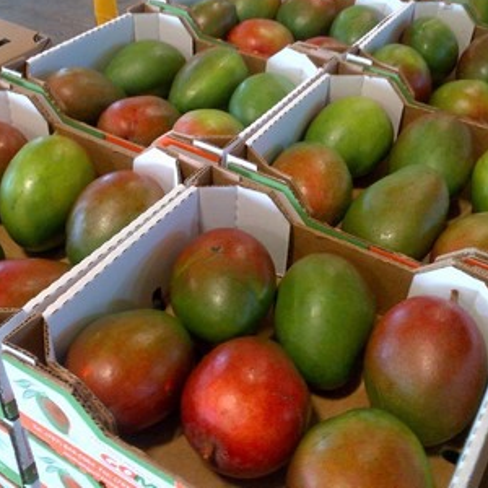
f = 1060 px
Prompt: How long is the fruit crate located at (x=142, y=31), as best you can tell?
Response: 34.1 cm

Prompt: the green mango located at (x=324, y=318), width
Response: 7.6 cm

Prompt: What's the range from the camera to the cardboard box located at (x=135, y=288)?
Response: 85.3 cm

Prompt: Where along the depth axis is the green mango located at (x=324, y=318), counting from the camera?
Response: 81.5 cm

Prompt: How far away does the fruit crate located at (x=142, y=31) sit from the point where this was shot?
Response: 122.9 cm

